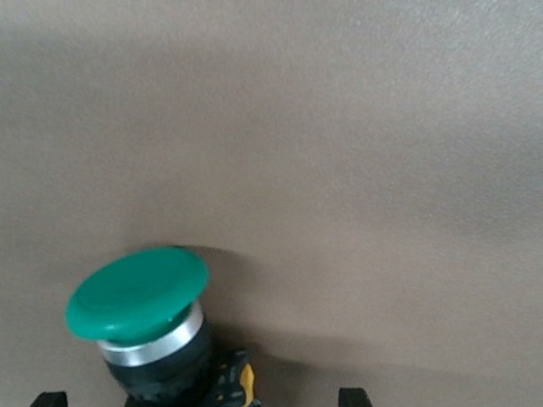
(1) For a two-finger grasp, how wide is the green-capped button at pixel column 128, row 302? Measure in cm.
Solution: 3.8 centimeters.
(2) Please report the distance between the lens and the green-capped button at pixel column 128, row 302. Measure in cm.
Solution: 13.7 centimeters.
